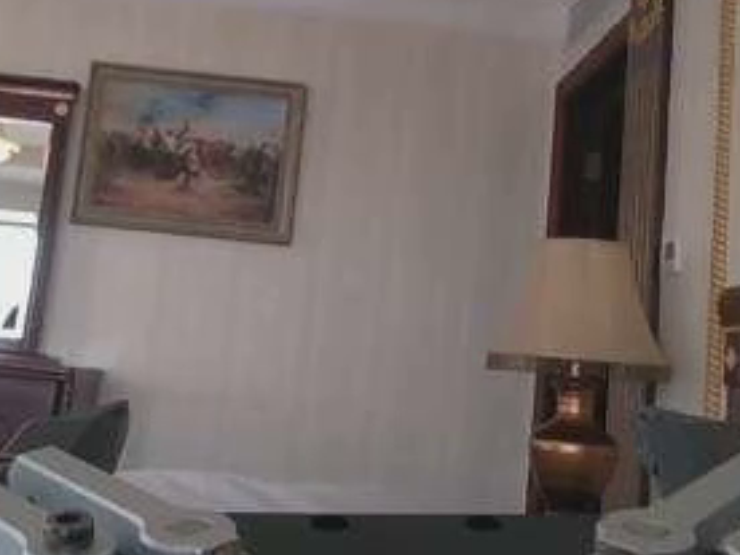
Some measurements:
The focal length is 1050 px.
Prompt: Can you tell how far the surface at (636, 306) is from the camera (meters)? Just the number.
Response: 2.45

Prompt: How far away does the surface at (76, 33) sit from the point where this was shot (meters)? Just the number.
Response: 3.67

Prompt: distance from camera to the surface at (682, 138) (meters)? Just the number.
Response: 2.54

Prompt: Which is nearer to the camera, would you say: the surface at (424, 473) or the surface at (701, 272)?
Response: surface at (701, 272)

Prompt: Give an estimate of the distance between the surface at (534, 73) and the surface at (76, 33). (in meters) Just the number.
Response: 1.66

